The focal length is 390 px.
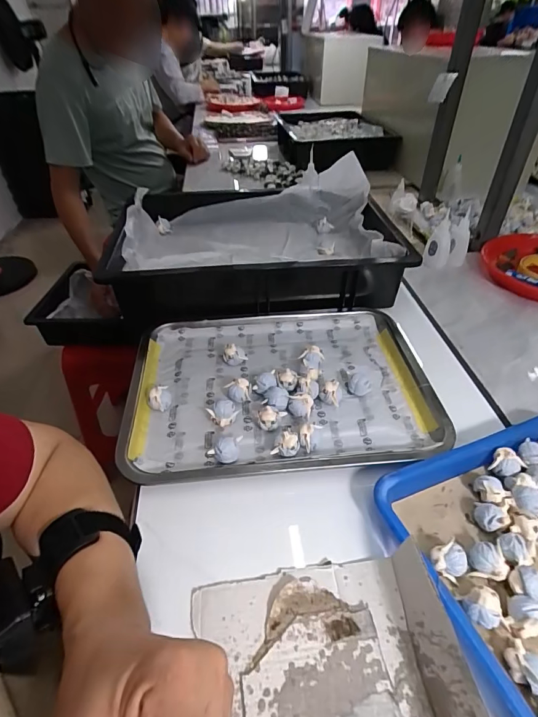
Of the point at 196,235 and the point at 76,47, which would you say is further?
the point at 76,47

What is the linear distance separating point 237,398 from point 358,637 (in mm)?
254

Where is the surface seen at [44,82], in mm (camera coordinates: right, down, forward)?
(-584, -720, 1012)

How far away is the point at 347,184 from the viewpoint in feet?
2.67

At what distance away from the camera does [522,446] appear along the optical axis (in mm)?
379

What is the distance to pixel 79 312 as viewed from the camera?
120.8 centimetres

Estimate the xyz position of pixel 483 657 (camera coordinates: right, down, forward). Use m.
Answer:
(0.141, 0.197, 0.256)

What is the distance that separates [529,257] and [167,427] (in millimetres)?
682

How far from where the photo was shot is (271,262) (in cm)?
55.8

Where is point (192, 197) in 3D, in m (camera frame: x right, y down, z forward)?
(-0.175, -0.367, 0.887)

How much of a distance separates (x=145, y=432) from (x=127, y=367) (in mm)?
771

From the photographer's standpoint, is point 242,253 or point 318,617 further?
point 242,253

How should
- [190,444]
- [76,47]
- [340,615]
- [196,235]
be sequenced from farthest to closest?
[76,47] → [196,235] → [190,444] → [340,615]

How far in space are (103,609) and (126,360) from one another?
98.8cm

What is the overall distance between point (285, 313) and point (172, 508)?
323 millimetres

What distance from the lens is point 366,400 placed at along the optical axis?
45.6 centimetres

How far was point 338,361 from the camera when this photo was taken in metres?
0.52

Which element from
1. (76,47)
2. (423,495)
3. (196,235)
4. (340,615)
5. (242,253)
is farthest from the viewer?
(76,47)

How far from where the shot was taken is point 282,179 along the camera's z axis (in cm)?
157.1

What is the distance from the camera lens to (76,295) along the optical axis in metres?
1.30

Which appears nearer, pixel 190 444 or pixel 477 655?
pixel 477 655

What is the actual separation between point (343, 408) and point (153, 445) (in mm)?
217

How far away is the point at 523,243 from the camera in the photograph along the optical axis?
2.365 feet
